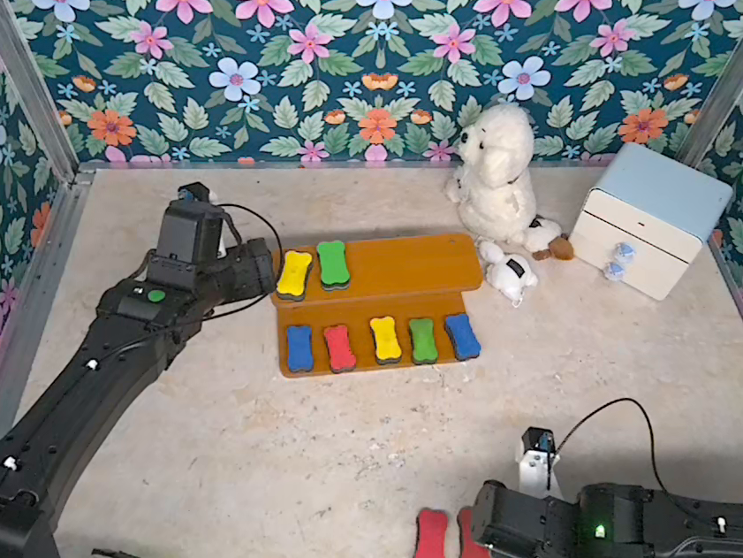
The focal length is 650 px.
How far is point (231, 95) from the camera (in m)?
1.151
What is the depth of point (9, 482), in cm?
43.4
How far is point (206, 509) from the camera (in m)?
0.847
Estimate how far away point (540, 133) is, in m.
1.218
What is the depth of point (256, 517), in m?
0.839
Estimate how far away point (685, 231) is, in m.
0.934
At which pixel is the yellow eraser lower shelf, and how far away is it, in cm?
(388, 346), 95.8 cm
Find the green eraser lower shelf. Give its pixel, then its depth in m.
(424, 351), 0.947 m
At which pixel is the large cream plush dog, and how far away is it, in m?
(494, 182), 0.990 m
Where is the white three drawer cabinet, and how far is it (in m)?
(666, 210), 0.967 m
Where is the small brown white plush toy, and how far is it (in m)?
(543, 239), 1.091 m
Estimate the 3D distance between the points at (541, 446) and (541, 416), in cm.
18.0
